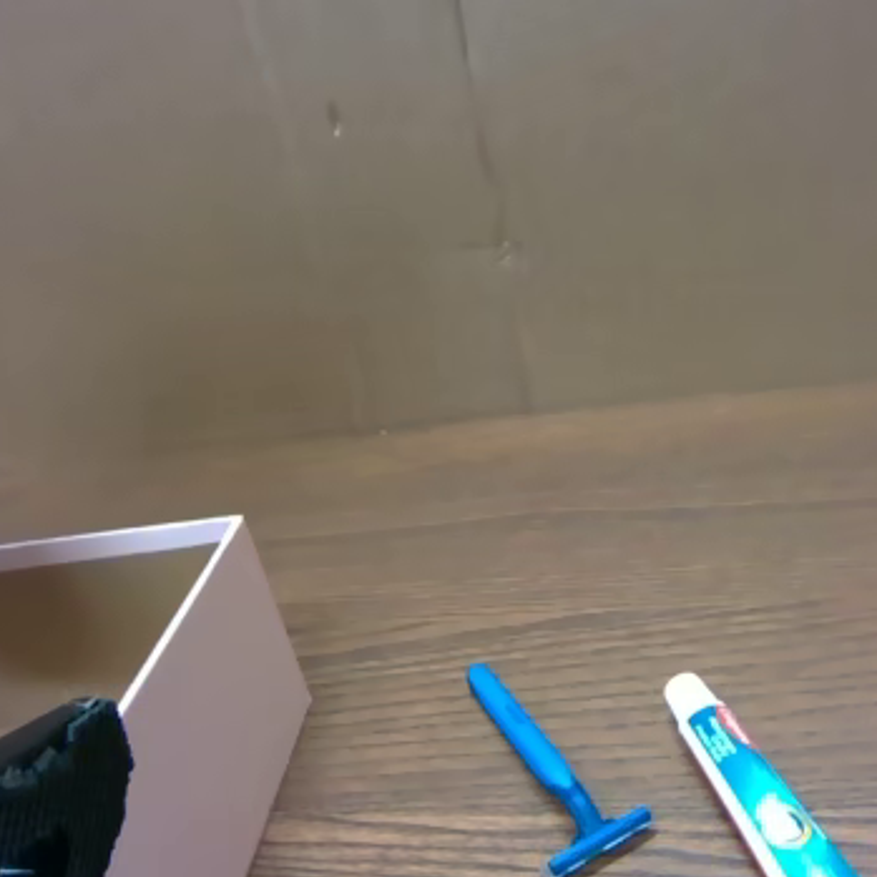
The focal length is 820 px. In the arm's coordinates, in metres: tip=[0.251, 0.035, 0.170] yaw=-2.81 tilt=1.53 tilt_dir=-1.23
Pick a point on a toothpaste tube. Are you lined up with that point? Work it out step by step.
Toothpaste tube: at (802, 865)
Going straight down, the gripper lands: below the picture
Offset right in the picture ≈ 0.064 m
Offset up in the picture ≈ 0.097 m
Picture right, in the arm's axes = (cos(yaw), sin(yaw)) = (cos(-2.81), sin(-2.81)) = (-0.946, -0.326)
Picture up, in the arm's axes = (-sin(yaw), cos(yaw)) = (0.326, -0.946)
Move = offset right × picture right + offset up × picture up = 0.064 × (-0.946, -0.326) + 0.097 × (0.326, -0.946) = (-0.029, -0.113) m
Target = tip + move = (0.251, 0.035) + (-0.029, -0.113) = (0.222, -0.078) m
Distance to move = √((-0.029)² + (-0.113)²) = 0.117 m
Lined up (within 0.02 m)? 0.117 ≥ 0.02, so no
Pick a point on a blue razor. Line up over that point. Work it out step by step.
Blue razor: at (601, 833)
Going straight down, the gripper lands: below the picture
Offset right in the picture ≈ 0.003 m
Offset up in the picture ≈ 0.124 m
Picture right, in the arm's axes = (cos(yaw), sin(yaw)) = (cos(-2.81), sin(-2.81)) = (-0.946, -0.326)
Picture up, in the arm's axes = (-sin(yaw), cos(yaw)) = (0.326, -0.946)
Move = offset right × picture right + offset up × picture up = 0.003 × (-0.946, -0.326) + 0.124 × (0.326, -0.946) = (0.038, -0.118) m
Target = tip + move = (0.251, 0.035) + (0.038, -0.118) = (0.289, -0.083) m
Distance to move = √(0.038² + (-0.118)²) = 0.124 m
Lined up to begin with (within 0.02 m)? 0.124 ≥ 0.02, so no
